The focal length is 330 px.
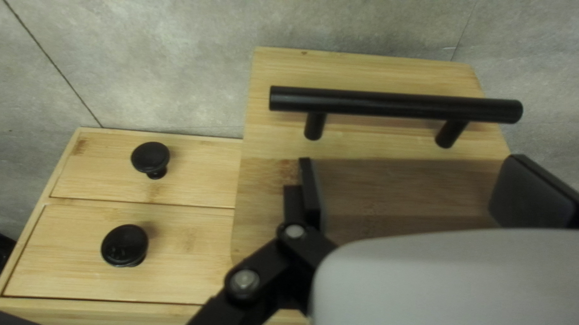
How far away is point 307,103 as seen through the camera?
0.159 m

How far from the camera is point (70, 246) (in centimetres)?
23.9

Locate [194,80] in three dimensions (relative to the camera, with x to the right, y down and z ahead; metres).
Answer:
(-0.077, -0.070, 0.270)

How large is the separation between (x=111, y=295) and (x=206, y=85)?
17.3cm

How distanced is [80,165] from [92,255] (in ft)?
0.288

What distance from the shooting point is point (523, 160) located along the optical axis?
0.450ft

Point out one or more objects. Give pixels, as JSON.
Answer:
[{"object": "bar handle", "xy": [394, 103]}]

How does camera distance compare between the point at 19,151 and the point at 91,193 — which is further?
the point at 19,151

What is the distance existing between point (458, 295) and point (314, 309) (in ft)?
0.099

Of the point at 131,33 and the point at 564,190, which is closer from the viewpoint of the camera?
the point at 564,190

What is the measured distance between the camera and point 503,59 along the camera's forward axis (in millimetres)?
238

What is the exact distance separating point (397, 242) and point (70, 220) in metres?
0.259

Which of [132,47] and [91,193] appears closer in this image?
[132,47]

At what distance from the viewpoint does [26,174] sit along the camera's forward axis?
0.412 meters

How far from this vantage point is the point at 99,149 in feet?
0.966

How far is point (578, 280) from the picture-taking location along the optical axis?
69 millimetres

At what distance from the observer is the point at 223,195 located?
27.9 centimetres

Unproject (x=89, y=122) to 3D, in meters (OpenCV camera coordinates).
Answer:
(-0.195, -0.041, 0.320)
